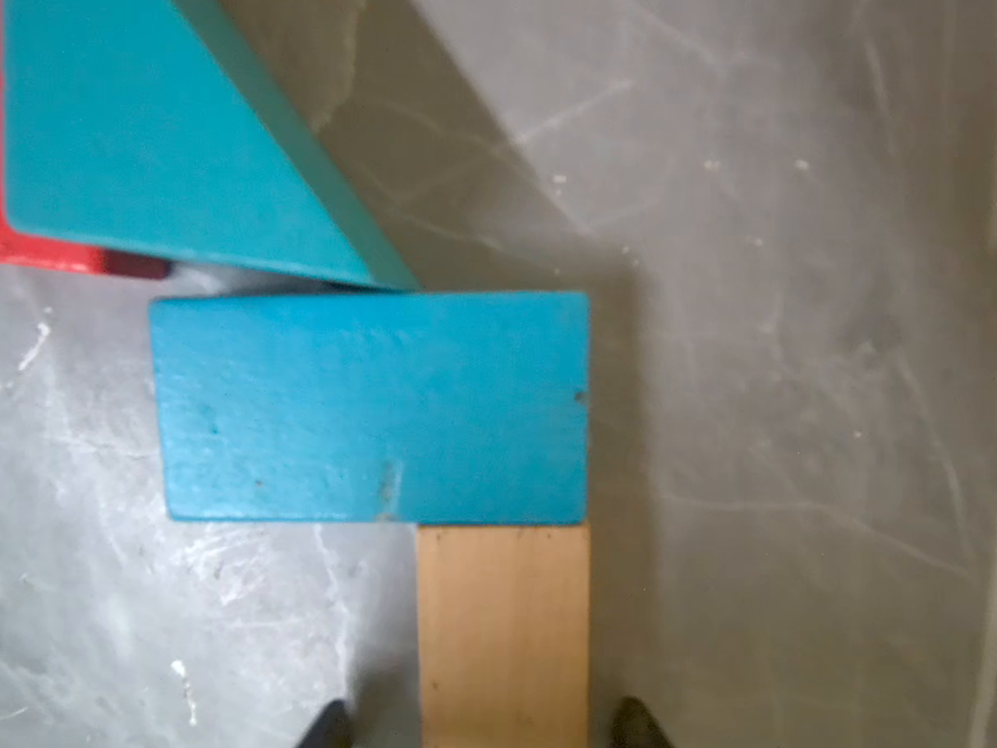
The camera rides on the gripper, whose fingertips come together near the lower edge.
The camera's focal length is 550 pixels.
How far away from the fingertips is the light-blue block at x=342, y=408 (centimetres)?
5.8 centimeters.

